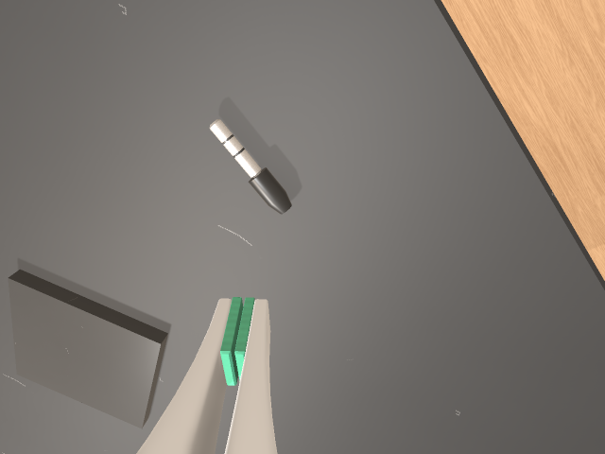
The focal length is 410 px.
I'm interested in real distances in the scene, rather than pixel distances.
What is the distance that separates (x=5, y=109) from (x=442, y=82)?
0.21 metres

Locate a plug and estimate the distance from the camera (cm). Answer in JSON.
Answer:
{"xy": [259, 176], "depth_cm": 18.4}

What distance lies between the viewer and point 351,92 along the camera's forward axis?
6.55 inches

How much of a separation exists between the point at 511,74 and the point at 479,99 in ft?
3.06

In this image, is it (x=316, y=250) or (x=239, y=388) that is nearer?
(x=239, y=388)

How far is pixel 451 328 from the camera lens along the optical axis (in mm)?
215

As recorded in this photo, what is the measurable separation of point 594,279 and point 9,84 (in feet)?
0.95

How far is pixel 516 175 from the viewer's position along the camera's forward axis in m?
0.17

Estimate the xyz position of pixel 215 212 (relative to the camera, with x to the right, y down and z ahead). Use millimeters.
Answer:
(-45, -8, 211)

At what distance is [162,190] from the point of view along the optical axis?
212 mm

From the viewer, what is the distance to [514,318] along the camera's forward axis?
203 mm

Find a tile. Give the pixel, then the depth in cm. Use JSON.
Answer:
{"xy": [84, 348], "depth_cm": 28.1}

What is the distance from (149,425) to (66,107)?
25.6cm

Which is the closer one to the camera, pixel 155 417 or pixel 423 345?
pixel 423 345

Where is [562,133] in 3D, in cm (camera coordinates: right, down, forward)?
(62.3, -22.3, 97.6)

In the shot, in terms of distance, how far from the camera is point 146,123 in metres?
0.19

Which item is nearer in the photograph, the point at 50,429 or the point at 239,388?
the point at 239,388

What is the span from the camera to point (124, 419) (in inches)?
12.49

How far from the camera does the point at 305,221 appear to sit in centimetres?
20.2
